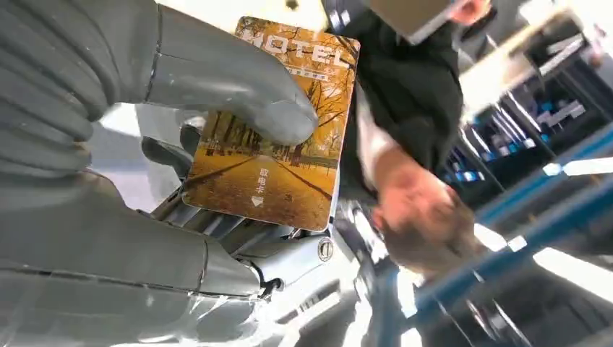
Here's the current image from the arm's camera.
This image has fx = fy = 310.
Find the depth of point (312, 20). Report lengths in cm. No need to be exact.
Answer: 57 cm
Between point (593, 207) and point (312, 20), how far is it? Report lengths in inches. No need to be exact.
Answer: 168 in
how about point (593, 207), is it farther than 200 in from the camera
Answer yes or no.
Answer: no
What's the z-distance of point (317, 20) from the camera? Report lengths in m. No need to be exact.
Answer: 0.58 m
